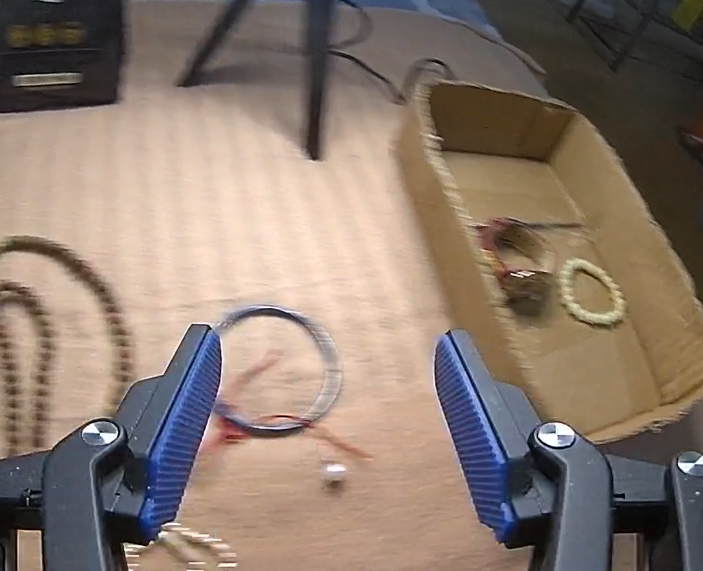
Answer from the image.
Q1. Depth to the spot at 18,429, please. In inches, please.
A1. 7.6

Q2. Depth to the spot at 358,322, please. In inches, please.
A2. 11.2

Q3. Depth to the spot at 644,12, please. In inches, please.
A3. 52.6

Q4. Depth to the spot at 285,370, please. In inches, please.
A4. 10.1

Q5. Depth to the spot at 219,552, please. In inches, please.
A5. 7.8

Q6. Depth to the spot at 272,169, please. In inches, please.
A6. 13.0

